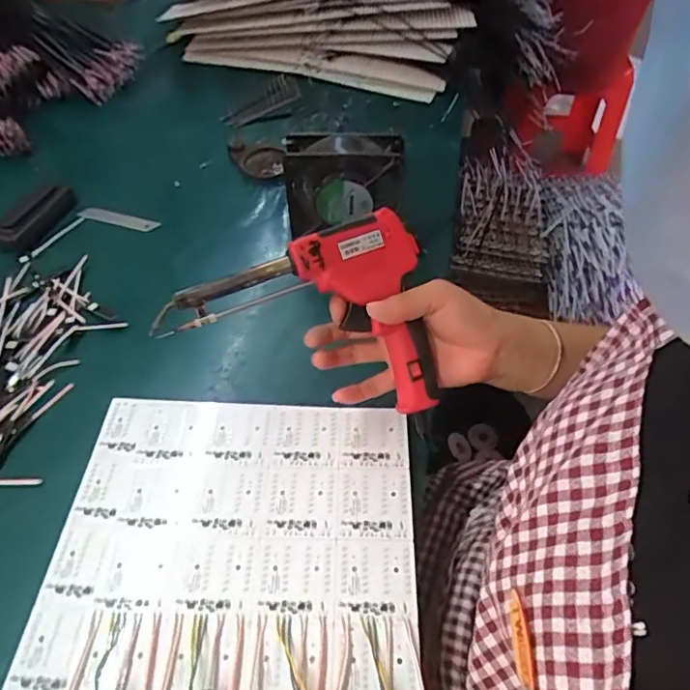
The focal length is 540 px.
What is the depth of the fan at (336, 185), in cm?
57.6
